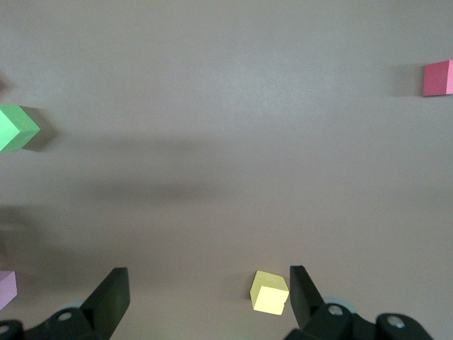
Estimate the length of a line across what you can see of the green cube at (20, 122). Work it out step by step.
Physical size: about 8.0 cm
Endpoints: (20, 106), (20, 148)
Apparent size = 148 - 106 = 42 px
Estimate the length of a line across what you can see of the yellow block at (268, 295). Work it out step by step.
Physical size: about 8.1 cm
Endpoints: (264, 311), (274, 274)
Apparent size = sqrt((274 - 264)^2 + (311 - 274)^2) = 38 px
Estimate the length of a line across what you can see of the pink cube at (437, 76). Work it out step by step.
Physical size: about 6.0 cm
Endpoints: (437, 62), (437, 95)
Apparent size = 95 - 62 = 33 px
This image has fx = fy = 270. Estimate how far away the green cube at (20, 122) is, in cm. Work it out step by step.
Distance from the camera = focal length * physical size / apparent size = 270 * 8.0 / 42 = 51.4 cm
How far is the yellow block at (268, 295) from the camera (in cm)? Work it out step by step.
Distance from the camera = focal length * physical size / apparent size = 270 * 8.1 / 38 = 57.6 cm
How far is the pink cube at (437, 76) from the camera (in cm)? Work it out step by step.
Distance from the camera = focal length * physical size / apparent size = 270 * 6.0 / 33 = 49.1 cm
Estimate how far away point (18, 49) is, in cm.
50.6
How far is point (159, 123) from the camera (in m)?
0.543
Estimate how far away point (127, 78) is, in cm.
52.3
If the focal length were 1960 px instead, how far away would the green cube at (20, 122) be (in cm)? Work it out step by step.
Distance from the camera = focal length * physical size / apparent size = 1960 * 8.0 / 42 = 373.3 cm
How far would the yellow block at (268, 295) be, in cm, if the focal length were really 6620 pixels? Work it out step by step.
Distance from the camera = focal length * physical size / apparent size = 6620 * 8.1 / 38 = 1411.1 cm
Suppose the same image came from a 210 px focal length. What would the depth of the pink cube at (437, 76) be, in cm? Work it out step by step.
Distance from the camera = focal length * physical size / apparent size = 210 * 6.0 / 33 = 38.2 cm
